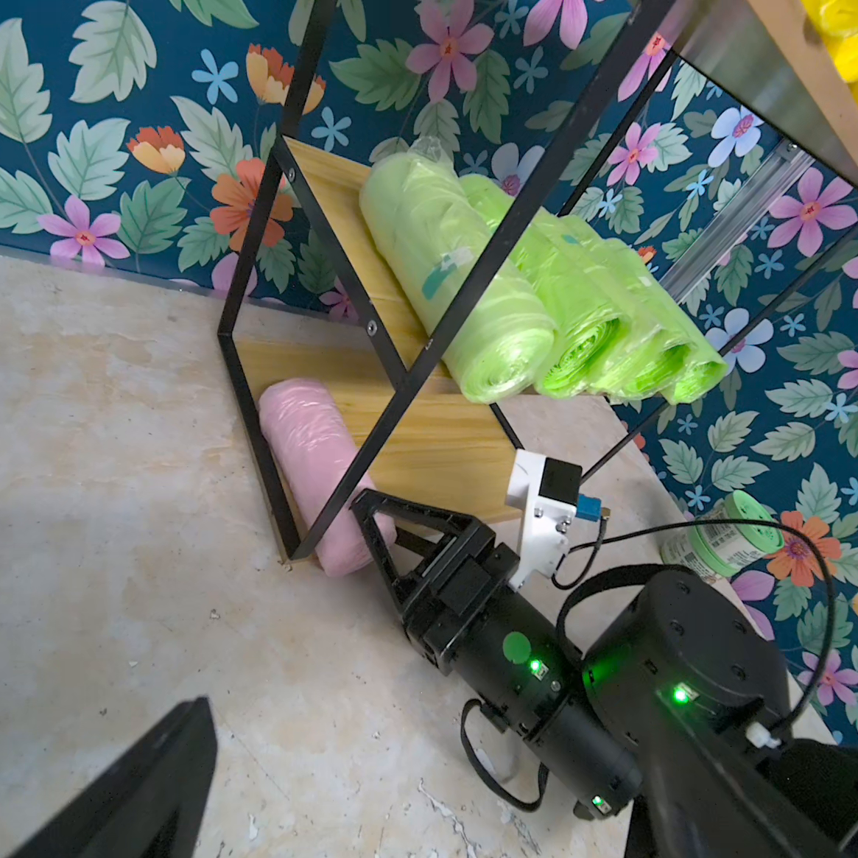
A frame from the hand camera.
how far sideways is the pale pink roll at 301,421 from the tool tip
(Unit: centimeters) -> Left 9.7 centimeters.
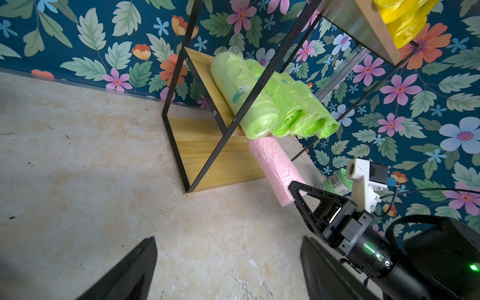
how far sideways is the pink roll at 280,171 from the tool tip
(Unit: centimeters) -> Right 8.5 centimeters.
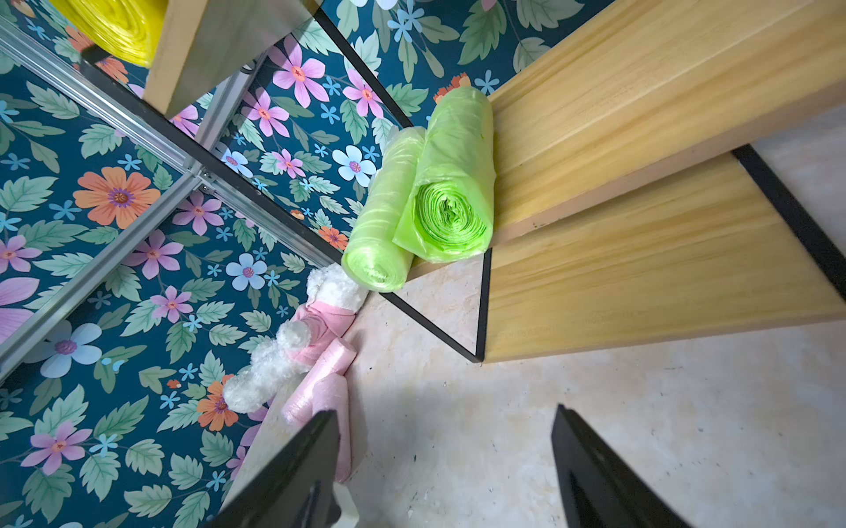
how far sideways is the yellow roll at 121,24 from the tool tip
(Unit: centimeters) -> Left 14.6 centimeters.
